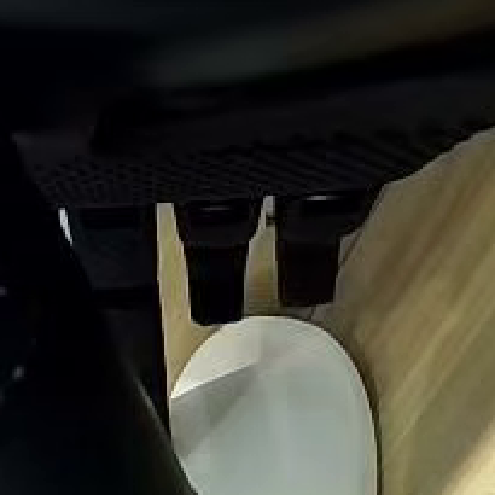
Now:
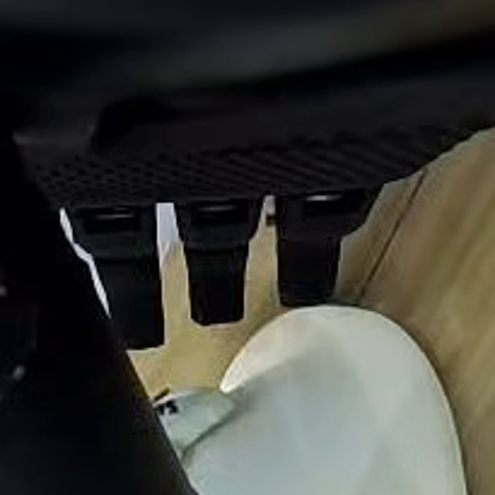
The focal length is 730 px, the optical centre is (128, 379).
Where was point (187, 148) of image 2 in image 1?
on the gripper
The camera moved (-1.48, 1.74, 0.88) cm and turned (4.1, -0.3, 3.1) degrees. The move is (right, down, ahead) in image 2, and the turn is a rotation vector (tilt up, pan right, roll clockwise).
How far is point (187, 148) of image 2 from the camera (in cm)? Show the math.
Match in image 1: it moves with the camera, so can't triangulate
Estimated depth: about 6.5 cm
